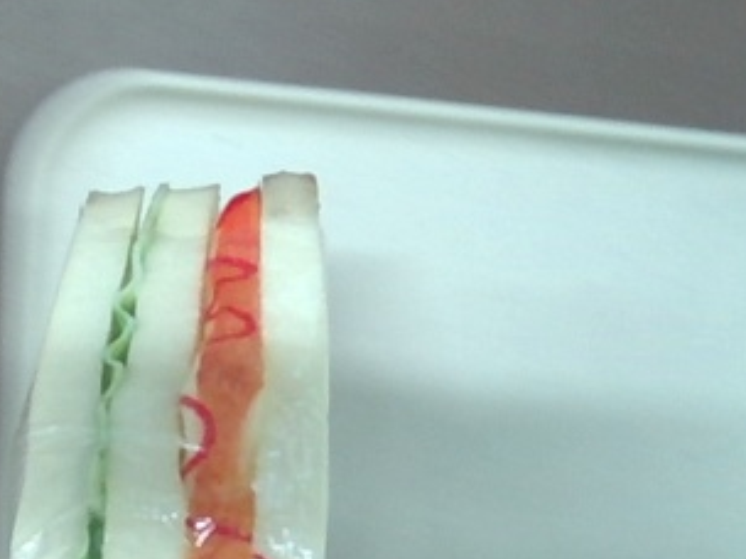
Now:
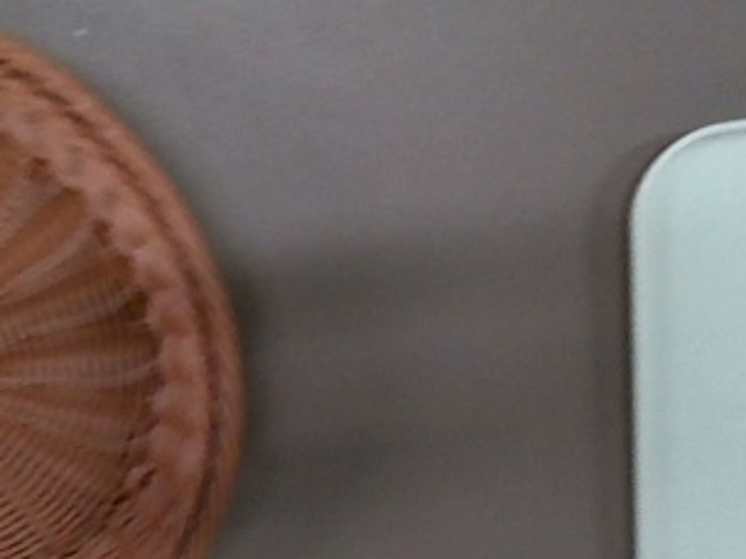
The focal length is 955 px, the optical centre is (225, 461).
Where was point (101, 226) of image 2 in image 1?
out of view
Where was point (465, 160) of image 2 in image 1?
out of view
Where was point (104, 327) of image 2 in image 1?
out of view
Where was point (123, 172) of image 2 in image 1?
out of view
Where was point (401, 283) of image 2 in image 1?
out of view
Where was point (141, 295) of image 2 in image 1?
out of view
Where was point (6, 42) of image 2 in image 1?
out of view
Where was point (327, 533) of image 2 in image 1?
out of view
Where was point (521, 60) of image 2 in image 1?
out of view
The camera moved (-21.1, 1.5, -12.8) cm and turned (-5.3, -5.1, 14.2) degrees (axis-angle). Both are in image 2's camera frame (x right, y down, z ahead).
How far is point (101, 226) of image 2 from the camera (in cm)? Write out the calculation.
Same point in image 1: out of view, so can't triangulate
Depth ≈ 38.4 cm
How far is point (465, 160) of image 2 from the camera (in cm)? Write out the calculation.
Same point in image 1: out of view, so can't triangulate
Depth ≈ 38.3 cm
